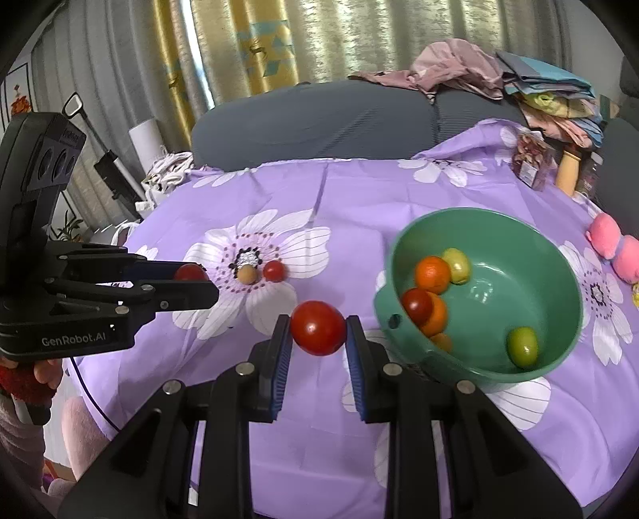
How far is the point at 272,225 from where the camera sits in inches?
14.39

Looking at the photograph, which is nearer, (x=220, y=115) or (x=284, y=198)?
(x=284, y=198)

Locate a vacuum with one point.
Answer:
(112, 168)

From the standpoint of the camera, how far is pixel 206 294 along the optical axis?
0.137 metres

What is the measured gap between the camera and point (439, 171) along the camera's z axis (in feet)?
1.427

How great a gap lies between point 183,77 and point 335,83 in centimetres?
81.1

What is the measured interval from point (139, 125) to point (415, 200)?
1272 millimetres

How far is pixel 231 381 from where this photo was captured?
0.228 feet

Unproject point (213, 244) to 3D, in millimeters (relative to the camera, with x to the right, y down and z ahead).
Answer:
(-166, -25, 354)

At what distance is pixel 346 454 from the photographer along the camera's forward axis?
0.137 meters

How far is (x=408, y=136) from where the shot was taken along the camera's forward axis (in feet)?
1.779

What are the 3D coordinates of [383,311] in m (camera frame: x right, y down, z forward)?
(0.047, 0.038, 0.177)

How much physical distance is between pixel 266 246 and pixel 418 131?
49.1 cm

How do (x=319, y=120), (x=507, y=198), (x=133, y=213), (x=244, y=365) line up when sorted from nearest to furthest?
(x=244, y=365) → (x=507, y=198) → (x=319, y=120) → (x=133, y=213)

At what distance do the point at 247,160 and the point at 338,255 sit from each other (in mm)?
528

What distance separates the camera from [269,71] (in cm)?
79.9

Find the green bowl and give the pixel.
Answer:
(567, 280)

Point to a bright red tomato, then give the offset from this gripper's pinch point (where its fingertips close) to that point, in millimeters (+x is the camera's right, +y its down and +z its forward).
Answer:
[318, 328], offset (-2, -7, -25)

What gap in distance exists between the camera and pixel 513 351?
0.168 metres

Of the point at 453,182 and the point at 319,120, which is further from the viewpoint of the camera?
the point at 319,120
